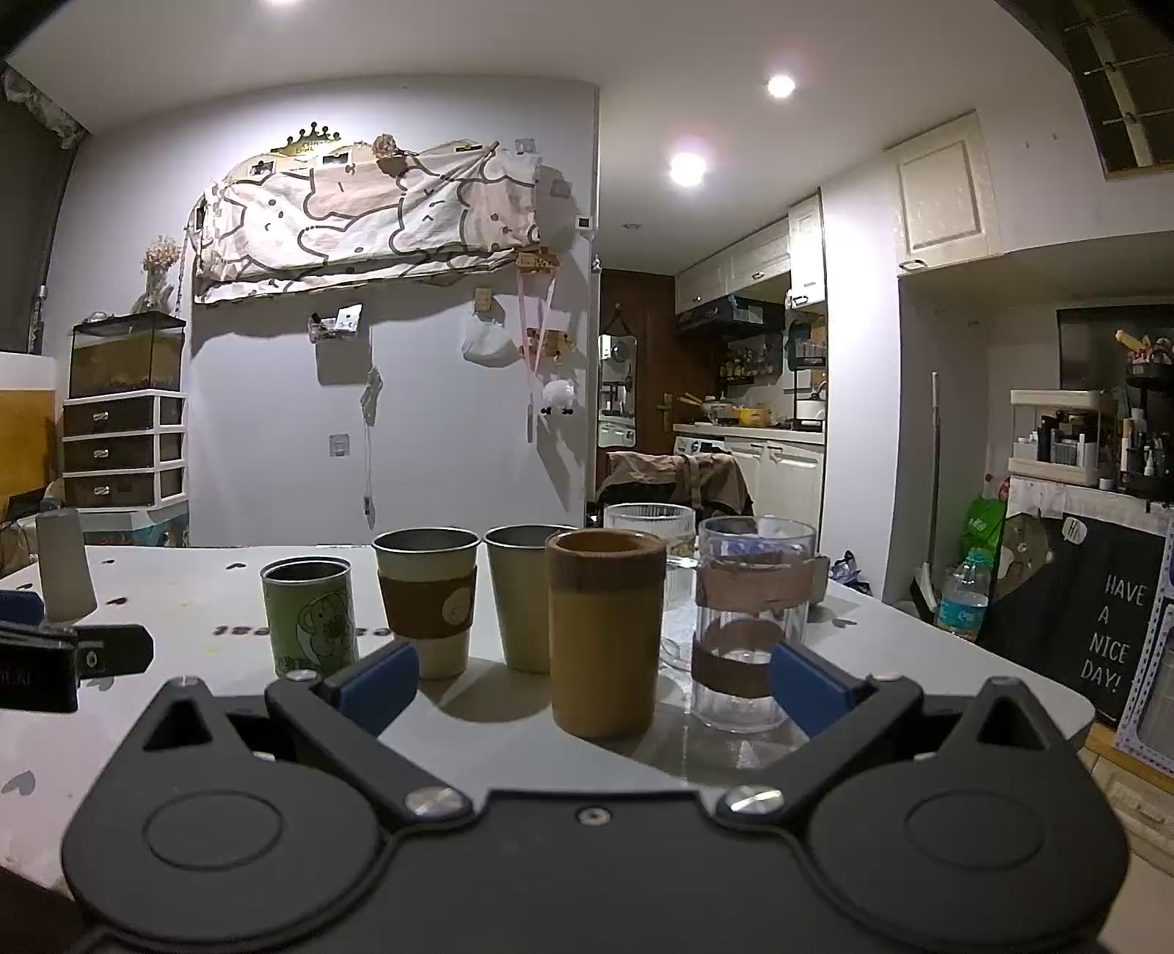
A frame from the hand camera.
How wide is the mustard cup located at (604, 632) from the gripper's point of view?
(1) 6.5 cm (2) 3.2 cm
1

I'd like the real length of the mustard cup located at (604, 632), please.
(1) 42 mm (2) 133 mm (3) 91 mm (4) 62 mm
2

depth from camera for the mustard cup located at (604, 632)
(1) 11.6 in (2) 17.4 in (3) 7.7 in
1

